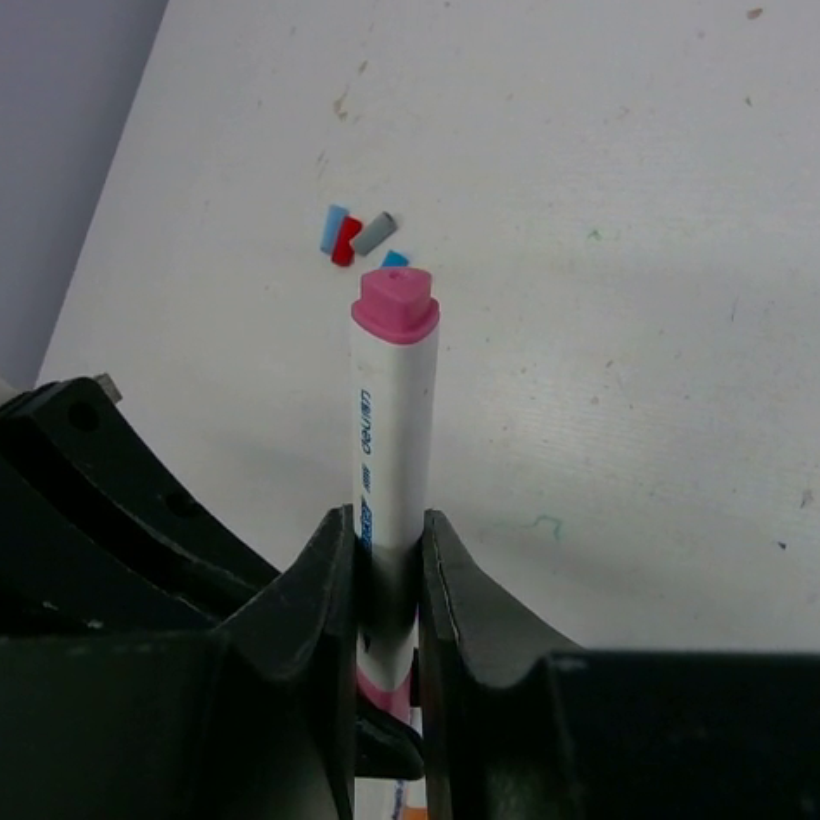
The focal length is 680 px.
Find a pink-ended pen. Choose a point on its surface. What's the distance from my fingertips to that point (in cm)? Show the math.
Where the fingertips would meet: pixel (389, 497), depth ≈ 14.9 cm
Pink-ended pen: pixel (395, 313), depth ≈ 9.5 cm
Forward = object depth - fingertip depth = 9.5 - 14.9 = -5.4 cm
Right of the fingertips ≈ 0.1 cm
Down from the fingertips ≈ -3.2 cm
Total distance = √(forward² + right² + down²) = √((-5.4)² + 0.1² + (-3.2)²) = 6.3 cm
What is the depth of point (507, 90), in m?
0.397
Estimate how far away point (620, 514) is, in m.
0.304
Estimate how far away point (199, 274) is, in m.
0.534
